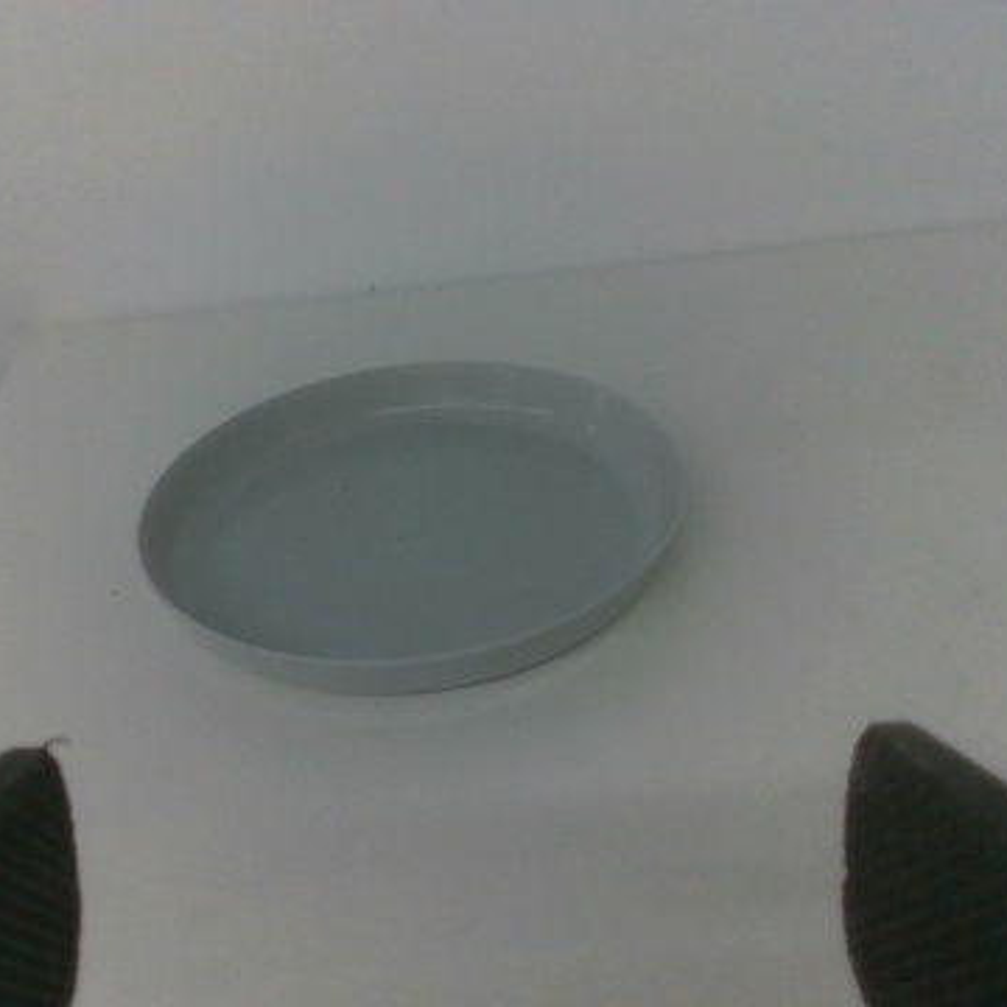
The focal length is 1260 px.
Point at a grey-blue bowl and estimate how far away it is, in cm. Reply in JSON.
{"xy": [415, 524], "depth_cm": 43.7}
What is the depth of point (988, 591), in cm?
37.6
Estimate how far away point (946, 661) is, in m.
0.353
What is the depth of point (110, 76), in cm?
55.3
